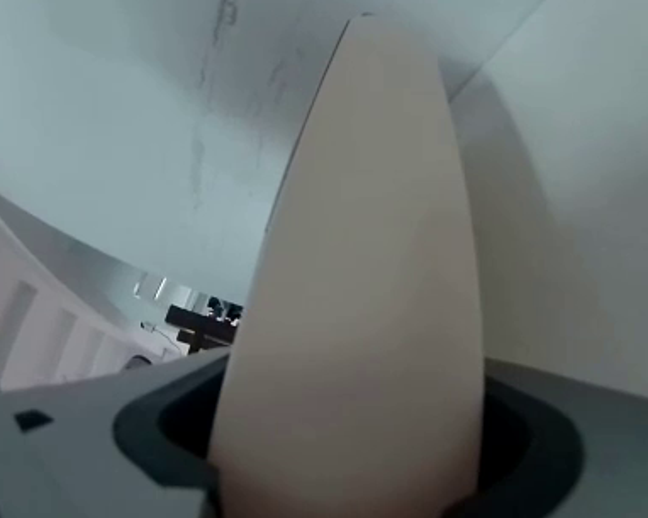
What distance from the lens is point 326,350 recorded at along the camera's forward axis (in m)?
0.072

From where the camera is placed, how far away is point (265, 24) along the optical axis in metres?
0.215

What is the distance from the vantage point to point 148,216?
0.595 m

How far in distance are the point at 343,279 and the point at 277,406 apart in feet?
0.135

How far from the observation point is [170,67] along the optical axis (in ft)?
0.873

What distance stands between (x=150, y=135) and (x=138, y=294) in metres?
5.025

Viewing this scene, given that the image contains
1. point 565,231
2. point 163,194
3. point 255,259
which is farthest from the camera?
point 255,259

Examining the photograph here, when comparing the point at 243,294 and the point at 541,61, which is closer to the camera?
the point at 541,61

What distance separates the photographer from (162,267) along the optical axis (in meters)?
0.873

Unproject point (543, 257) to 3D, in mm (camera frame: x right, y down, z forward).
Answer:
(154, 3, 147)

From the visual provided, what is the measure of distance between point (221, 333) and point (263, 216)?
1.893 m

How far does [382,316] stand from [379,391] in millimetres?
21

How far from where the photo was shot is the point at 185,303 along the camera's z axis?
4798 mm

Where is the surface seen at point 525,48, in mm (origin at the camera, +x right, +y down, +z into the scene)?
(204, -206, 163)

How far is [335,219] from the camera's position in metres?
0.088

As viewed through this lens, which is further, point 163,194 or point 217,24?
point 163,194

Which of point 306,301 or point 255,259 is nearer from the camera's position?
point 306,301

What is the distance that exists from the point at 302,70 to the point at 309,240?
0.917ft

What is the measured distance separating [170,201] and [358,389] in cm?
60.3

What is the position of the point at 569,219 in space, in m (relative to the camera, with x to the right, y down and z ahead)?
(0.166, -0.021, 0.131)

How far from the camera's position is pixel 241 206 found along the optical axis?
50.2 centimetres

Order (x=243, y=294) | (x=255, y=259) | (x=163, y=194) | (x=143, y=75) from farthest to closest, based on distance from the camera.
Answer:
(x=243, y=294), (x=255, y=259), (x=163, y=194), (x=143, y=75)

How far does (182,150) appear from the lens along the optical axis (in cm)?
39.5
